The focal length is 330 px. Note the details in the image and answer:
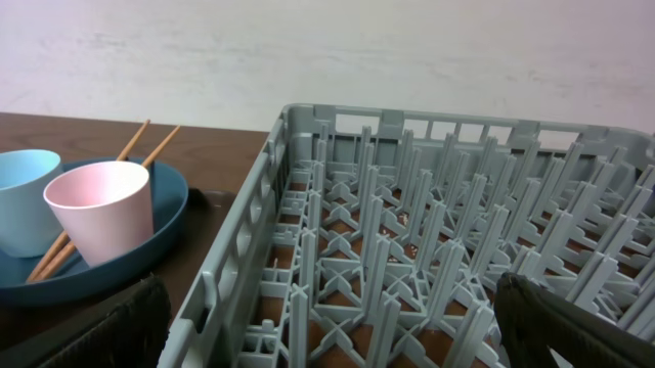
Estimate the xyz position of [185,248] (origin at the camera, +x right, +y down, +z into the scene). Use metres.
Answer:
(-0.142, 0.068, 0.339)

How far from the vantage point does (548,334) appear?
69 mm

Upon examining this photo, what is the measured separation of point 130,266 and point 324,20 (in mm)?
438

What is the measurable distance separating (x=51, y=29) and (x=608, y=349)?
0.76 meters

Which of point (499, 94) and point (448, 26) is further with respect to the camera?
point (499, 94)

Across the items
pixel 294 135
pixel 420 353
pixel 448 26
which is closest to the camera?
pixel 420 353

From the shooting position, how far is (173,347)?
14.9 cm

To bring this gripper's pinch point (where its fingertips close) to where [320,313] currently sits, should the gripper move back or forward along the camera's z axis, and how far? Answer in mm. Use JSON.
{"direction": "forward", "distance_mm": 173}

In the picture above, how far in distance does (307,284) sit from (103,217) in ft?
0.55

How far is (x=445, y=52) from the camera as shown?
1.753ft

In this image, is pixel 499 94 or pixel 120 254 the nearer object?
pixel 120 254

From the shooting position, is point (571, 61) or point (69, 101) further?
point (69, 101)

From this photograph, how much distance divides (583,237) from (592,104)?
0.31m

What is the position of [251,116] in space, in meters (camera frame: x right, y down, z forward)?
(-0.133, -0.121, 0.604)

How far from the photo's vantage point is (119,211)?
0.867 feet

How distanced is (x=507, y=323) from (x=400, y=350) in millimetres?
185

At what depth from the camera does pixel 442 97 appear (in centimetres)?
56.9

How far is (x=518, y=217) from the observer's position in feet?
1.16

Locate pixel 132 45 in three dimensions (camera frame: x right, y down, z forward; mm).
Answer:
(-324, -231, 555)

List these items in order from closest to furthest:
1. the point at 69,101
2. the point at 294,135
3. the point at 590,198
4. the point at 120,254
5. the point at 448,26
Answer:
the point at 120,254 < the point at 590,198 < the point at 294,135 < the point at 448,26 < the point at 69,101

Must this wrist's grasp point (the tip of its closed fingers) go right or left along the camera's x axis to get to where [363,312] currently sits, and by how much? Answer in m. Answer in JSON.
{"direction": "right", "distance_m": 0.032}

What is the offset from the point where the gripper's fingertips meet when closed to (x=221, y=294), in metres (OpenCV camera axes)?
(-0.065, 0.037, 0.116)

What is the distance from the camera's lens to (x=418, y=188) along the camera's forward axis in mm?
351

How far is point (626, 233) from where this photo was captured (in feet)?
0.95

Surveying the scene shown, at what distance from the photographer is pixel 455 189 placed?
421mm

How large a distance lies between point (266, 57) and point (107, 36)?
0.27 metres

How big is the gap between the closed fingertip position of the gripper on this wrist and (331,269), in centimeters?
21.7
